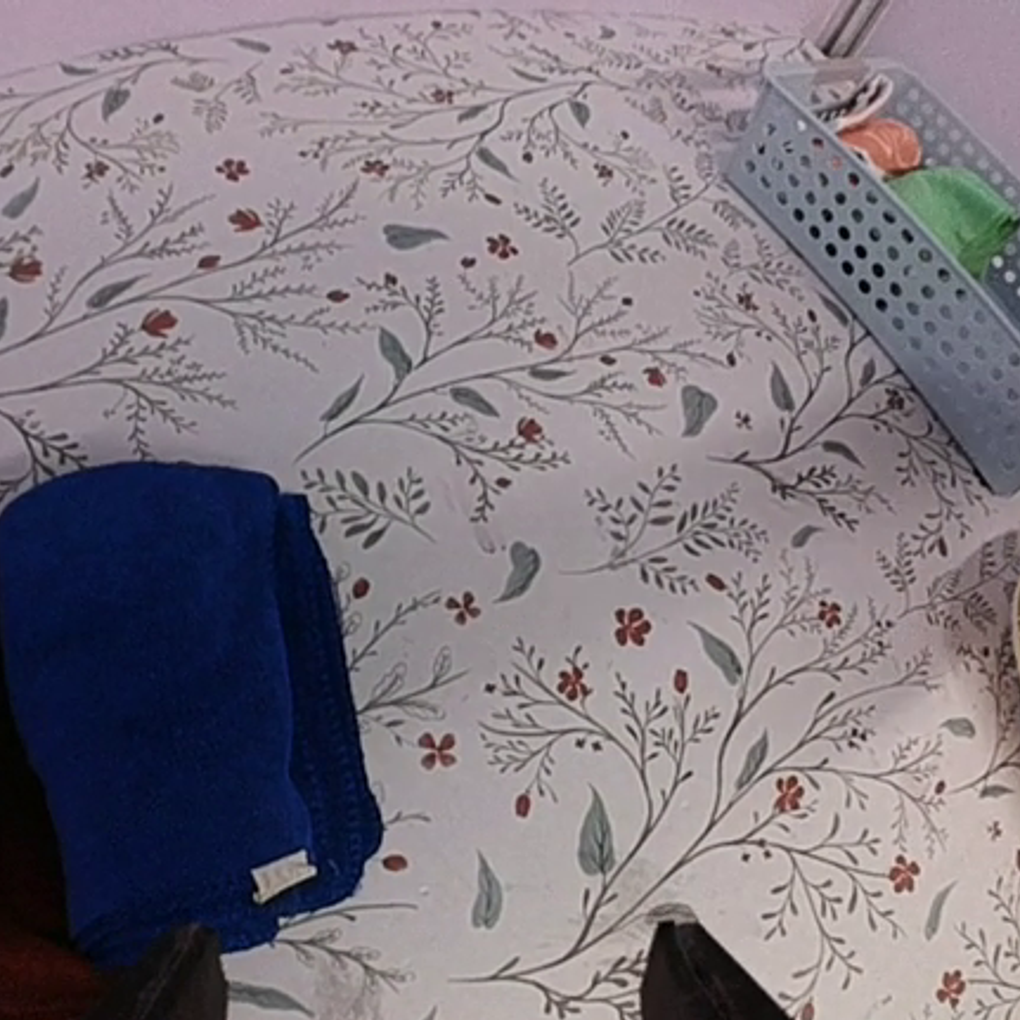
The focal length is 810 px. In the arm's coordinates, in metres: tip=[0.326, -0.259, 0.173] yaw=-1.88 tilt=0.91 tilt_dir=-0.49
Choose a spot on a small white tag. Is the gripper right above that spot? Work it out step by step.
Small white tag: at (285, 874)
Spot straight below the gripper: (316, 931)
Error right in the image: about -0.014 m
Error up in the image: about 0.017 m
Image right, in the arm's axes = (cos(yaw), sin(yaw)) = (cos(-1.88), sin(-1.88)) = (-0.304, -0.953)
Image up, in the arm's axes = (-sin(yaw), cos(yaw)) = (0.953, -0.304)
Move = error right * image right + error up * image up = -0.014 * (-0.304, -0.953) + 0.017 * (0.953, -0.304) = (0.020, 0.008) m
Target = tip + move = (0.326, -0.259) + (0.020, 0.008) = (0.346, -0.251) m
Length of the move = sqrt(0.020^2 + 0.008^2) = 0.022 m
Lined up (within 0.02 m)? 0.022 >= 0.02, so no
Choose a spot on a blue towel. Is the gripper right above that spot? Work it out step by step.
Blue towel: at (169, 616)
Spot straight below the gripper: (316, 931)
Error right in the image: about -0.051 m
Error up in the image: about 0.083 m
Image right, in the arm's axes = (cos(yaw), sin(yaw)) = (cos(-1.88), sin(-1.88)) = (-0.304, -0.953)
Image up, in the arm's axes = (-sin(yaw), cos(yaw)) = (0.953, -0.304)
Move = error right * image right + error up * image up = -0.051 * (-0.304, -0.953) + 0.083 * (0.953, -0.304) = (0.095, 0.023) m
Target = tip + move = (0.326, -0.259) + (0.095, 0.023) = (0.421, -0.236) m
Length of the move = sqrt(0.095^2 + 0.023^2) = 0.098 m
Lined up (within 0.02 m)? 0.098 >= 0.02, so no
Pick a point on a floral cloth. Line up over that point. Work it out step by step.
Floral cloth: at (673, 569)
Spot straight below the gripper: (316, 931)
Error right in the image: about 0.139 m
Error up in the image: about 0.142 m
Image right, in the arm's axes = (cos(yaw), sin(yaw)) = (cos(-1.88), sin(-1.88)) = (-0.304, -0.953)
Image up, in the arm's axes = (-sin(yaw), cos(yaw)) = (0.953, -0.304)
Move = error right * image right + error up * image up = 0.139 * (-0.304, -0.953) + 0.142 * (0.953, -0.304) = (0.093, -0.176) m
Target = tip + move = (0.326, -0.259) + (0.093, -0.176) = (0.419, -0.435) m
Length of the move = sqrt(0.093^2 + (-0.176)^2) = 0.199 m
Lined up already (within 0.02 m)? 0.199 >= 0.02, so no
